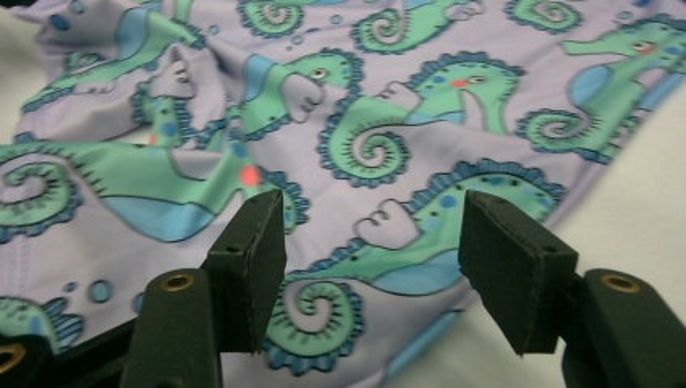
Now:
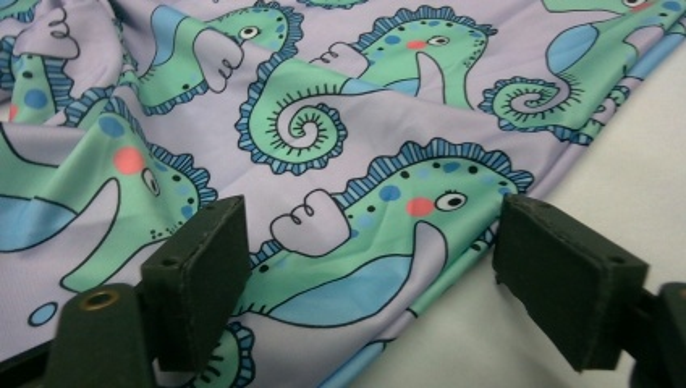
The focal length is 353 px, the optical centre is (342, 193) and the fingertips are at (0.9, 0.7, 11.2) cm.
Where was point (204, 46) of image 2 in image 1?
[291, 87]
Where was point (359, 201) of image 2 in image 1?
[423, 208]
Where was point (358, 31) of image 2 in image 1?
[408, 72]
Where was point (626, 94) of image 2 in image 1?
[638, 123]
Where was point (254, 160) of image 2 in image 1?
[336, 177]
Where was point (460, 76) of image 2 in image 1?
[496, 109]
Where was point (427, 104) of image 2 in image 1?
[475, 131]
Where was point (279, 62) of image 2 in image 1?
[353, 99]
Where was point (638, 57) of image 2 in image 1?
[645, 92]
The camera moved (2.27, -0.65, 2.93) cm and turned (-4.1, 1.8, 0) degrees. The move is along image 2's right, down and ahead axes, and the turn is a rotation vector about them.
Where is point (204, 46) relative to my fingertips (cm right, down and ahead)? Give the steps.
In image 1: (291, 87)
Lens distortion: small
With the camera's turn undone = (291, 87) rotated by (4.1, -1.8, 0) degrees = (278, 58)
Shift in x = 278 − 204 = 74 px
Pixels from centre = 278 − 342 = -64 px
Depth = (focal length × move right − pixels from centre × move ahead) ÷ shift = (353 × 2.27 − (-64) × 2.93) ÷ 74 = (801.31 − (-187.52)) ÷ 74 = 988.83 ÷ 74 = 13.4 cm
Right of the camera = (x − centre x) × depth ÷ focal length = (204 − 342) × 13.4 ÷ 353 = -5.2 cm
Down from the camera = (y − centre y) × depth ÷ focal length = (46 − 193) × 13.4 ÷ 353 = -5.6 cm
From the fingertips = (right, down, depth) − fingertips = (-5.2, -5.6, 13.4) − (0.9, 0.7, 11.2) = (-6.1, -6.3, 2.2) cm
Between the fingers? no
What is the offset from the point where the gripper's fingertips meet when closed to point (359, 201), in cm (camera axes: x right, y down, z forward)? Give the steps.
In image 1: (423, 208)
Lens distortion: small
With the camera's turn undone = (423, 208) rotated by (4.1, -1.8, 0) degrees = (411, 183)
Shift in x = 411 − 359 = 52 px
Pixels from centre = 411 − 342 = 69 px
Depth = (focal length × move right − pixels from centre × move ahead) ÷ shift = (353 × 2.27 − 69 × 2.93) ÷ 52 = (801.31 − 202.17) ÷ 52 = 599.14 ÷ 52 = 11.5 cm
Right of the camera = (x − centre x) × depth ÷ focal length = (359 − 342) × 11.5 ÷ 353 = 0.6 cm
Down from the camera = (y − centre y) × depth ÷ focal length = (201 − 193) × 11.5 ÷ 353 = 0.3 cm
From the fingertips = (right, down, depth) − fingertips = (0.6, 0.3, 11.5) − (0.9, 0.7, 11.2) = (-0.3, -0.4, 0.3) cm
Between the fingers? yes
